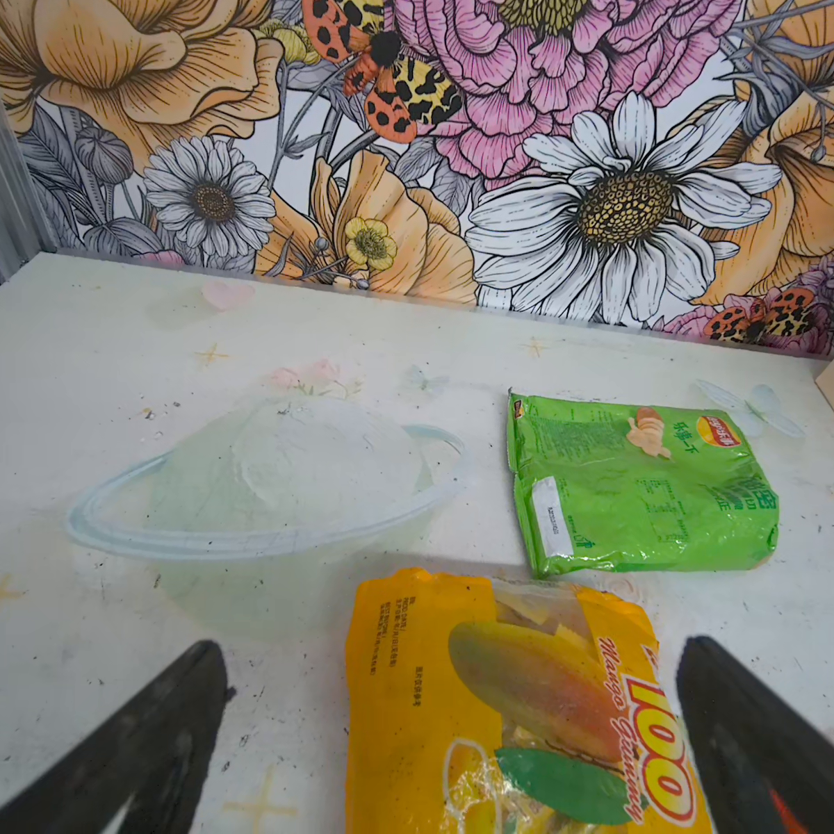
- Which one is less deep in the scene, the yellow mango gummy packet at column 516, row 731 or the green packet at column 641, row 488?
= yellow mango gummy packet
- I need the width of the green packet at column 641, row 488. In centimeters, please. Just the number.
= 20.7
